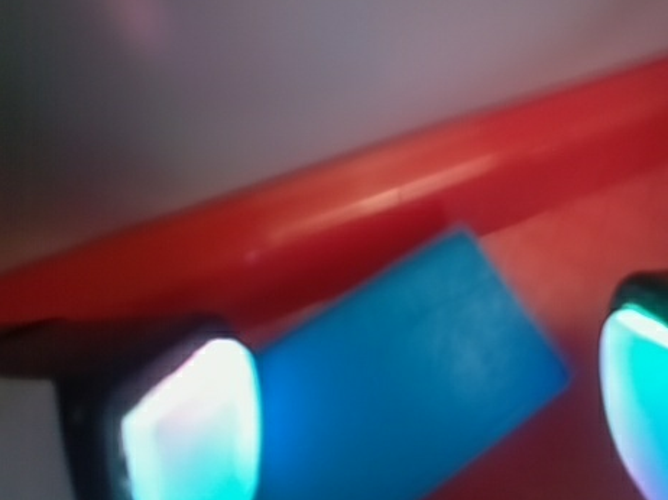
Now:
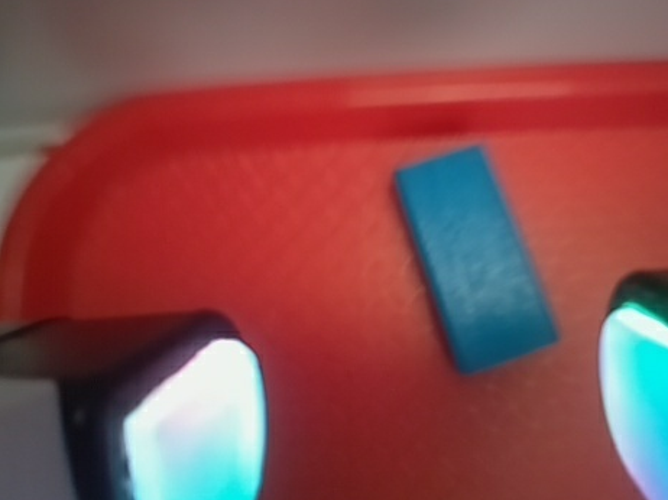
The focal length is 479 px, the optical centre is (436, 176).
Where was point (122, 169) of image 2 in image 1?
out of view
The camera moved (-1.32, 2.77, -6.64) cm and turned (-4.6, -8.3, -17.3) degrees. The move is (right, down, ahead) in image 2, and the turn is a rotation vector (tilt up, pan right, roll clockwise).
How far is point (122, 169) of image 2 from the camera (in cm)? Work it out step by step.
Match in image 1: out of view, so can't triangulate
Depth ≈ 14.3 cm
